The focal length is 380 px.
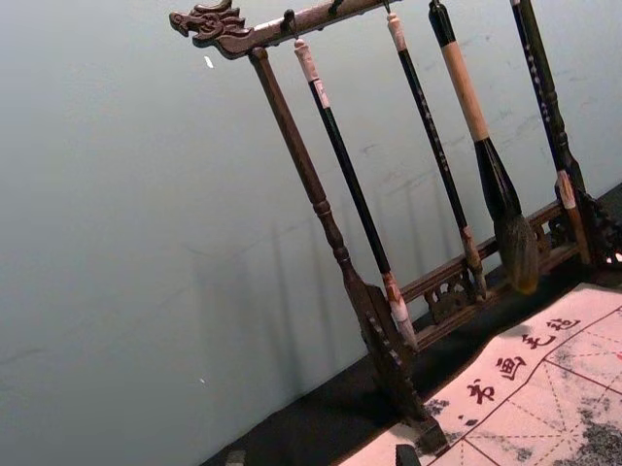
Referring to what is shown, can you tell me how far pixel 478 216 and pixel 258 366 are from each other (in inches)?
12.23

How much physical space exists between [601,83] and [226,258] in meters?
0.547

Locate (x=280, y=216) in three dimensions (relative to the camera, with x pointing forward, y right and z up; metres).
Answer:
(0.387, -0.032, 0.011)

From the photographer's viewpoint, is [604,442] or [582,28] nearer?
[604,442]

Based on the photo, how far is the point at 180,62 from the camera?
0.346 meters

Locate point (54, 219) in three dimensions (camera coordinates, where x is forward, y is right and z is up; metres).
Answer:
(0.324, -0.220, 0.006)

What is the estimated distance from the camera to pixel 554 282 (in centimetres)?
35.9

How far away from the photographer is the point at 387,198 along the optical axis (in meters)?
0.425

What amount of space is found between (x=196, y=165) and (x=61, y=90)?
0.406ft

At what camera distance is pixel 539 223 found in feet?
1.116

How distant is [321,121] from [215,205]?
0.136m

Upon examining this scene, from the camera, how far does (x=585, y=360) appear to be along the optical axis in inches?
11.09

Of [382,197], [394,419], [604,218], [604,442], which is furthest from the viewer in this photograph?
[382,197]

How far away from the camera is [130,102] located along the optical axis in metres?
0.336

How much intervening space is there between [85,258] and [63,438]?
16.4cm

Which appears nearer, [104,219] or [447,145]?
[104,219]

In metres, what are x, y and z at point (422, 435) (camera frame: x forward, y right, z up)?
(0.264, 0.076, -0.145)

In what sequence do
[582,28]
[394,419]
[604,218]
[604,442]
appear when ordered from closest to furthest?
[604,442], [394,419], [604,218], [582,28]

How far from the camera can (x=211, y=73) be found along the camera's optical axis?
35.5 cm

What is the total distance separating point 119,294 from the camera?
0.345m

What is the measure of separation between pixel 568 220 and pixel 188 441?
1.357 feet

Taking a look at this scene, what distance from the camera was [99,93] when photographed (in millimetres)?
328
